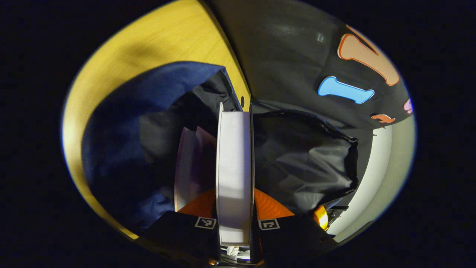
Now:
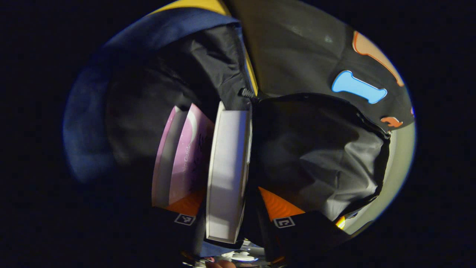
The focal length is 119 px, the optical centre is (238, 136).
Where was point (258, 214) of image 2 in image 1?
on the gripper
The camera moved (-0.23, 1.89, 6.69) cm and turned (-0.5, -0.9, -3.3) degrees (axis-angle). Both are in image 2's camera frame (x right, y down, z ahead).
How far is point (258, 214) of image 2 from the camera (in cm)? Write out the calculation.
Match in image 1: it moves with the camera, so can't triangulate
Estimated depth ≈ 7.9 cm
